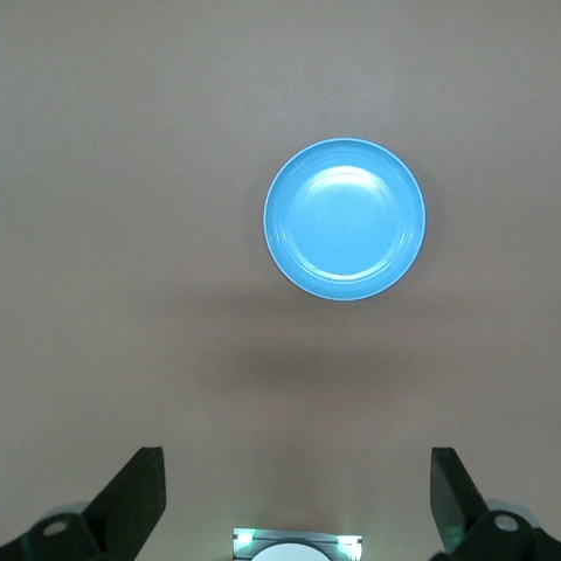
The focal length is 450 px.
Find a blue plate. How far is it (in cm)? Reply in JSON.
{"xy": [345, 207], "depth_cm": 56.6}
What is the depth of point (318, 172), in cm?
55.5
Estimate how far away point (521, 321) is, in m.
0.603
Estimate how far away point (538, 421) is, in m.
0.634
